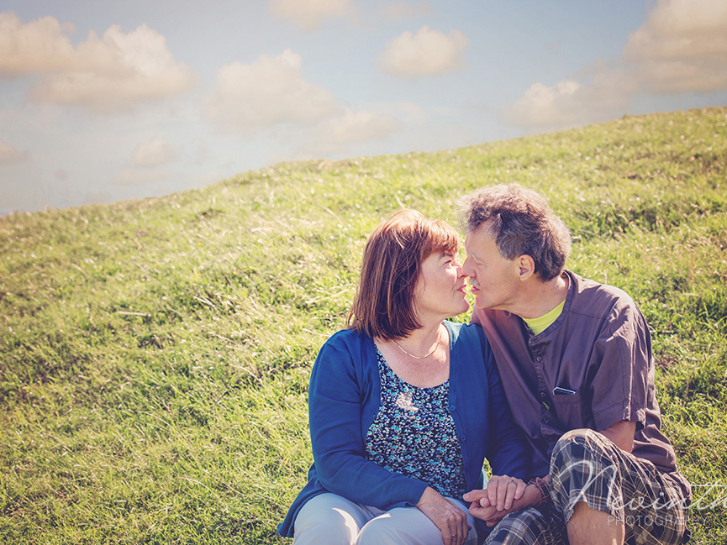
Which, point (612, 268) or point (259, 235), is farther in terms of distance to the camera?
point (259, 235)

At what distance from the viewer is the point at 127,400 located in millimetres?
5513

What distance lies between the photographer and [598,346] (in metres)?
2.68

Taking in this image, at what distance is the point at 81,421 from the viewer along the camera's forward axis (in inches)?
215

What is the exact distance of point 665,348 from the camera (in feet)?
15.4

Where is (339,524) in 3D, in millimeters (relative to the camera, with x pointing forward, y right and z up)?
(2508, -123, -1320)

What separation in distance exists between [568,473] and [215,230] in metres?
8.13

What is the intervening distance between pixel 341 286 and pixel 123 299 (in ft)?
11.7

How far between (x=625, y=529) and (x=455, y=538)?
34.0 inches

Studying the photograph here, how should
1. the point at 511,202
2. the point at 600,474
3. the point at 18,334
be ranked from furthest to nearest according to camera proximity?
the point at 18,334, the point at 511,202, the point at 600,474

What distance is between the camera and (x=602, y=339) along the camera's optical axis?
2664 mm

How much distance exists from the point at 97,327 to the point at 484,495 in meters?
6.13

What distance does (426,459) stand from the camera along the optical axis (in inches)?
113

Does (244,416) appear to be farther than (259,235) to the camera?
No

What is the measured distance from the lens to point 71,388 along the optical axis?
19.4 ft

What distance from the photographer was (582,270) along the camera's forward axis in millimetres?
5772

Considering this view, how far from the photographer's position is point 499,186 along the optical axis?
3096mm

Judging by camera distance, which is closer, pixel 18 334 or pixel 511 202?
pixel 511 202

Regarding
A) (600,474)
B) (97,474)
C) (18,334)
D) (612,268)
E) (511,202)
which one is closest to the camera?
(600,474)

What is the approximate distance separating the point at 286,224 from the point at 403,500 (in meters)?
5.84

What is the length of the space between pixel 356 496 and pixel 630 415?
1537mm

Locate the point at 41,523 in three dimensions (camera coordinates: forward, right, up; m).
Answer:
(4.23, -2.85, -2.23)

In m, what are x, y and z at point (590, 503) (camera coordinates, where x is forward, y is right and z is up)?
(2.22, 1.05, -1.07)
